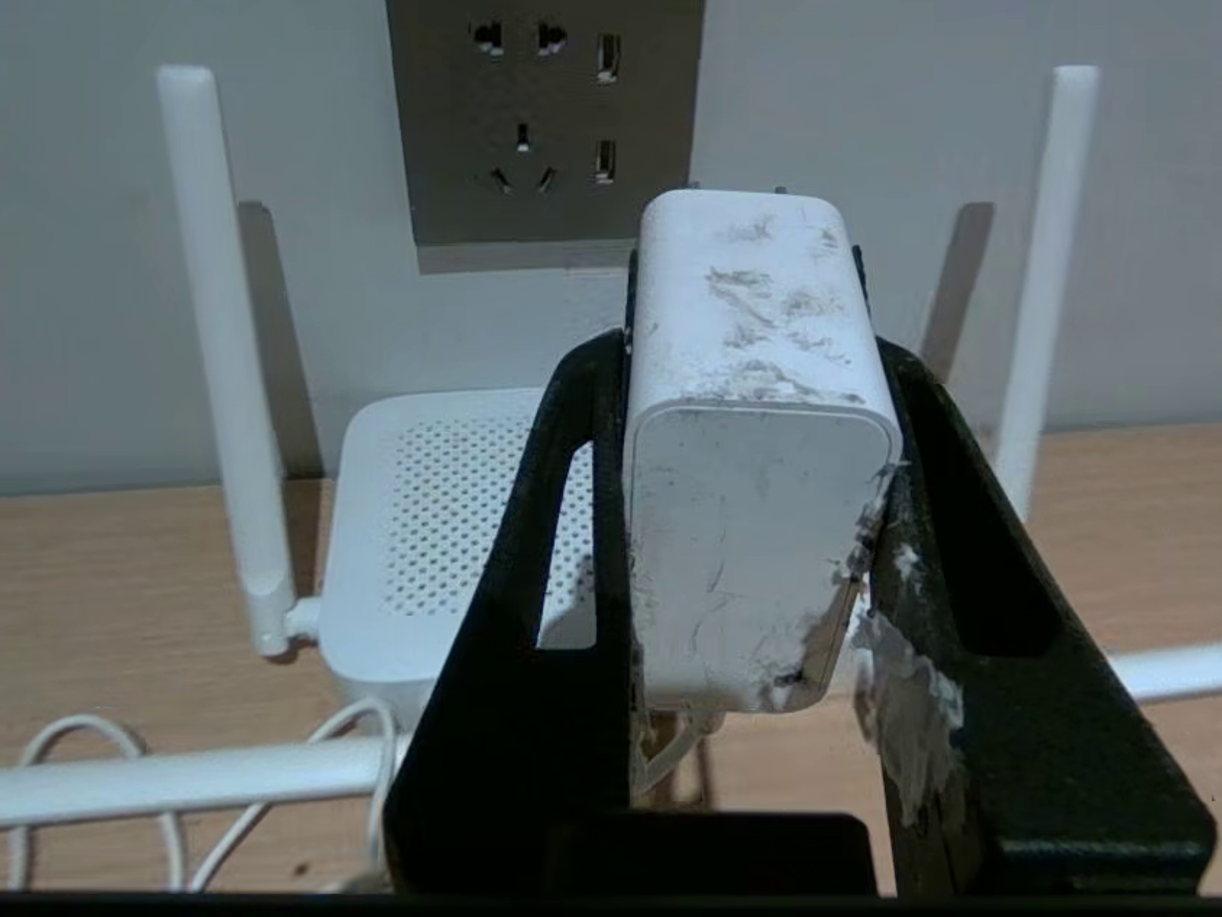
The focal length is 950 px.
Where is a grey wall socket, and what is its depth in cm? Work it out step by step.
Position in the image: (543, 35)
Edges: (397, 97), (694, 97)
Apparent size = 694 − 397 = 297 px
Physical size ≈ 8.4 cm
Distance from the camera = focal length × physical size / apparent size = 950 × 8.4 / 297 = 26.9 cm
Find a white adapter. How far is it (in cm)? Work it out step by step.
Position in the image: (762, 433)
Edges: (626, 448), (898, 454)
Apparent size = √((898 − 626)² + (454 − 448)²) = 272 px
Physical size ≈ 2.8 cm
Distance from the camera = focal length × physical size / apparent size = 950 × 2.8 / 272 = 9.8 cm
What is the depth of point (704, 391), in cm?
9.3
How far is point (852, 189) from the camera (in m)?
0.31
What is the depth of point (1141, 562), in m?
0.35
